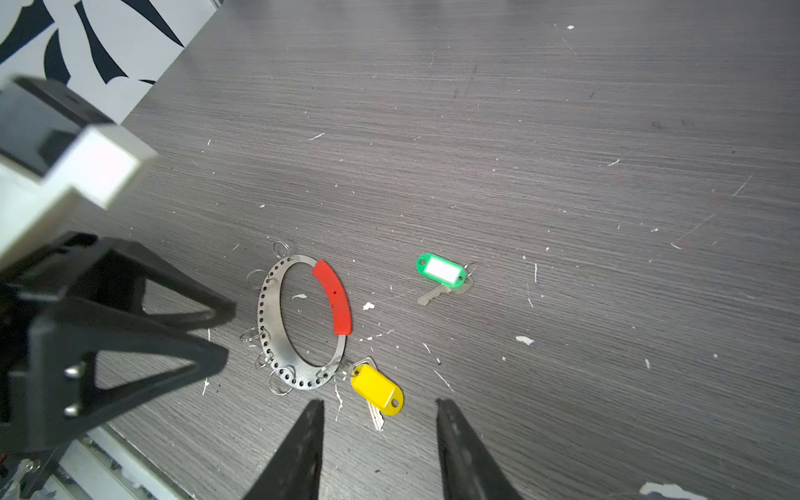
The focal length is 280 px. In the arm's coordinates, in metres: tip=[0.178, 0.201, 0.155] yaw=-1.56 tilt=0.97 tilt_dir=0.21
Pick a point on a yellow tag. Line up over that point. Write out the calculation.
Yellow tag: at (373, 386)
Going straight down, the gripper lands at: (430, 407)
Offset right in the picture ≈ -0.046 m
Offset up in the picture ≈ 0.015 m
Picture right, in the arm's axes = (cos(yaw), sin(yaw)) = (cos(-1.56), sin(-1.56)) = (0.011, -1.000)
Picture up, in the arm's axes = (-sin(yaw), cos(yaw)) = (1.000, 0.011)
Move = offset right × picture right + offset up × picture up = -0.046 × (0.011, -1.000) + 0.015 × (1.000, 0.011) = (0.014, 0.046) m
Target = tip + move = (0.178, 0.201) + (0.014, 0.046) = (0.192, 0.247) m
Length of the move = √(0.014² + 0.046²) = 0.048 m
Lined up to begin with (within 0.02 m)? 0.048 ≥ 0.02, so no
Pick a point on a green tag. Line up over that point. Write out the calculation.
Green tag: at (434, 268)
Going straight down, the gripper lands at: (430, 407)
Offset right in the picture ≈ 0.014 m
Offset up in the picture ≈ 0.111 m
Picture right, in the arm's axes = (cos(yaw), sin(yaw)) = (cos(-1.56), sin(-1.56)) = (0.011, -1.000)
Picture up, in the arm's axes = (-sin(yaw), cos(yaw)) = (1.000, 0.011)
Move = offset right × picture right + offset up × picture up = 0.014 × (0.011, -1.000) + 0.111 × (1.000, 0.011) = (0.111, -0.013) m
Target = tip + move = (0.178, 0.201) + (0.111, -0.013) = (0.289, 0.188) m
Length of the move = √(0.111² + (-0.013)²) = 0.112 m
Lined up to begin with (within 0.02 m)? 0.112 ≥ 0.02, so no
